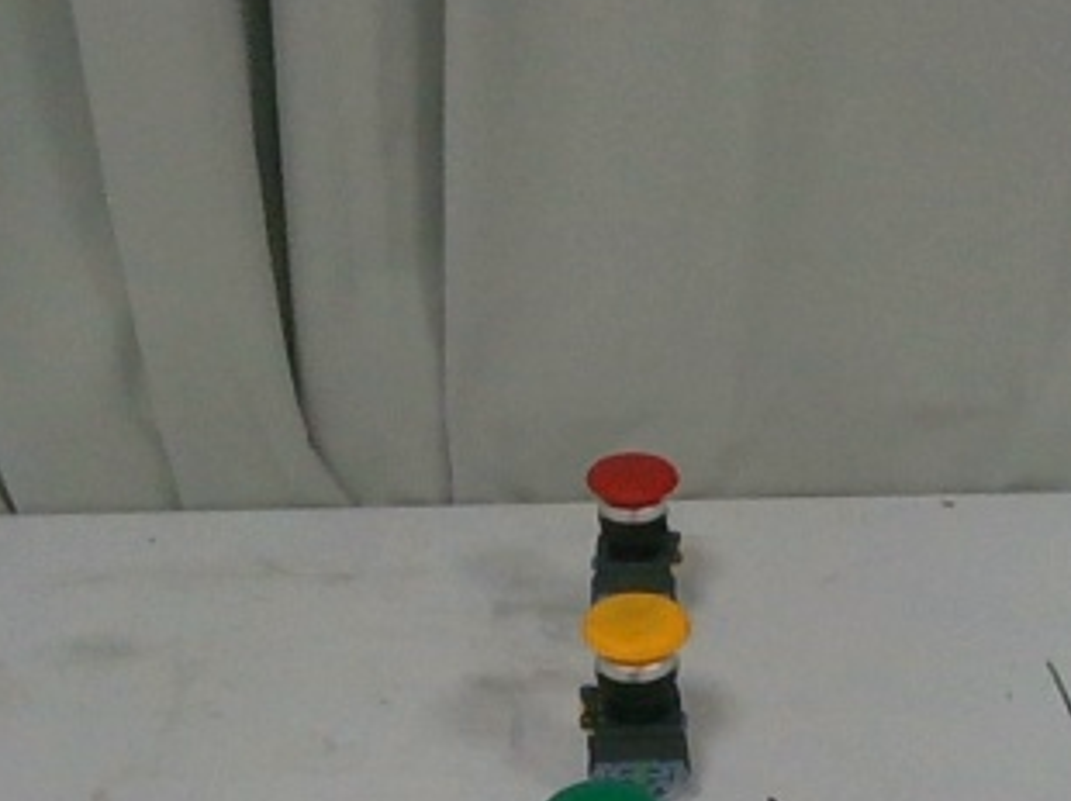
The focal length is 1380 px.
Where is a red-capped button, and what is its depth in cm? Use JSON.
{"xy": [627, 478], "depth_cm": 56.7}
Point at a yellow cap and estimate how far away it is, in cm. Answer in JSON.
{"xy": [633, 626], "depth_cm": 47.3}
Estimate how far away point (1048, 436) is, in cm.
66.9
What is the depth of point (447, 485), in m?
0.690
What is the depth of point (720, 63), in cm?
55.8
